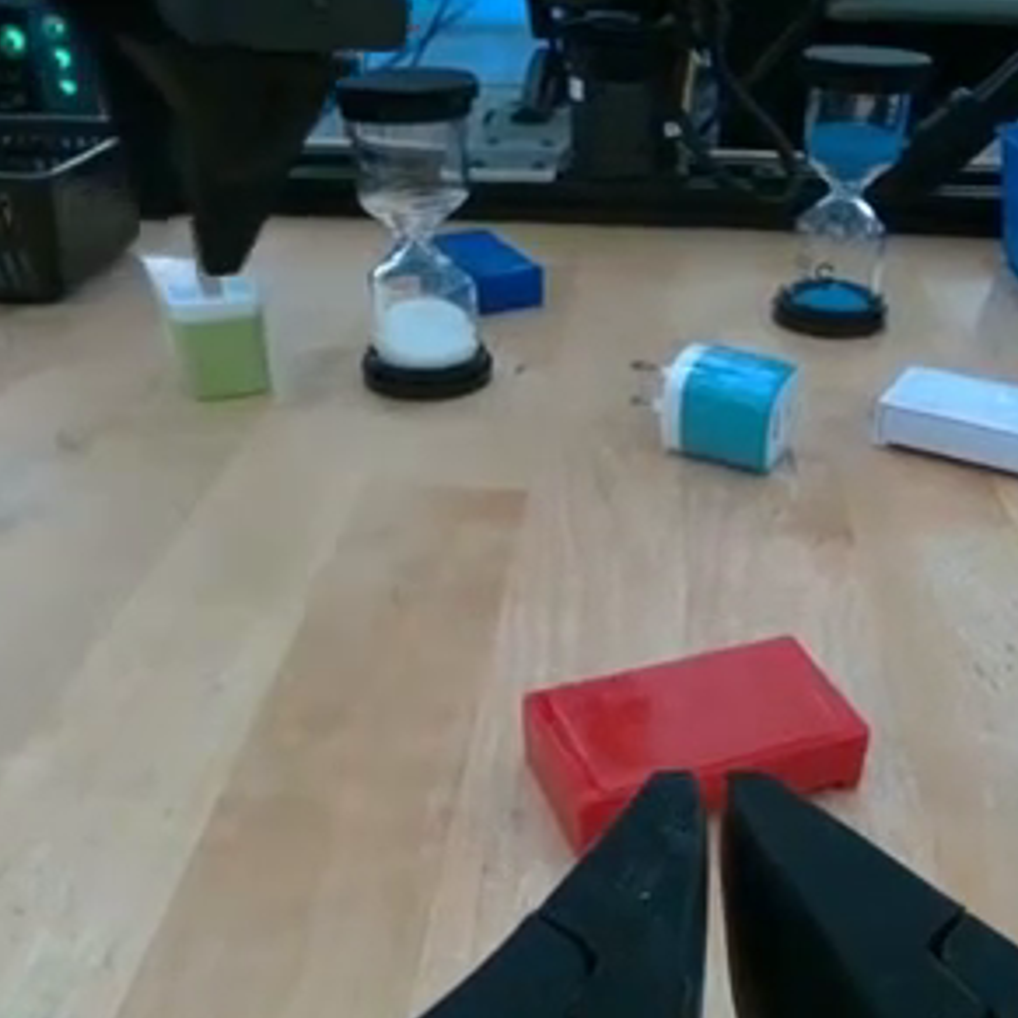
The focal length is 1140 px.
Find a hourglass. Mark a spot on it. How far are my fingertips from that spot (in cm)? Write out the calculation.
Where the fingertips would meet: at (701, 808), depth ~ 11.0 cm
Hourglass: at (862, 78), depth ~ 39.8 cm
Ahead = object depth - fingertip depth = 39.8 - 11.0 = 28.8 cm
Right of the fingertips ~ 8.4 cm
Down from the fingertips ~ -20.7 cm
Total distance = sqrt(ahead**2 + right**2 + down**2) = sqrt(28.8**2 + 8.4**2 + (-20.7)**2) = 36.4 cm
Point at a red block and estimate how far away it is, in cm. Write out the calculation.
Pixel: (732, 708)
Edge pixels: (535, 777), (845, 701)
Apparent size = sqrt((845 - 535)**2 + (777 - 701)**2) = 319 px
True size ~ 6.4 cm
Depth = focal length * true size / apparent size = 1140 * 6.4 / 319 = 22.9 cm
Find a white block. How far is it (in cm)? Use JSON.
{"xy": [995, 425], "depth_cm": 33.8}
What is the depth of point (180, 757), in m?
0.235
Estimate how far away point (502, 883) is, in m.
0.209
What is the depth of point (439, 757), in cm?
23.7
